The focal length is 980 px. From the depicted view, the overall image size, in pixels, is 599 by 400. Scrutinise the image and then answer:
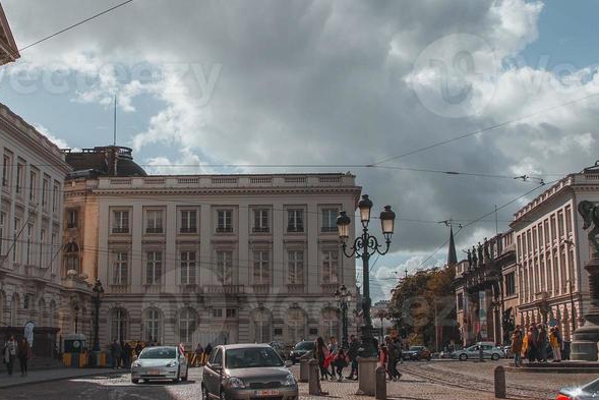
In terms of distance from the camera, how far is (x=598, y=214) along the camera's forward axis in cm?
3127

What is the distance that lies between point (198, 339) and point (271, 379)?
60340 millimetres

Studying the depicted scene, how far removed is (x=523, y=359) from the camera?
38486 mm

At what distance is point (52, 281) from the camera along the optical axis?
233 feet

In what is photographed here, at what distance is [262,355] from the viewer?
22.6 metres

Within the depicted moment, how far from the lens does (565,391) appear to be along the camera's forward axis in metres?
10.4

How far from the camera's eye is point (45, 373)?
135 feet

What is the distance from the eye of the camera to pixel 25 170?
65252 mm

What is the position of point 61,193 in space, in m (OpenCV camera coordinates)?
(-18.24, -0.50, 74.52)

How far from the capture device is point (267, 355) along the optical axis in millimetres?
22687

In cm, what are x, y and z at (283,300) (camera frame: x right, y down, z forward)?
(-140, 810, 8109)

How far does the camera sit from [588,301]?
81611mm

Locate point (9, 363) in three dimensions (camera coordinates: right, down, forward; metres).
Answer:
(-10.78, 6.04, 36.65)

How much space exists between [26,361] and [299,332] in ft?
144
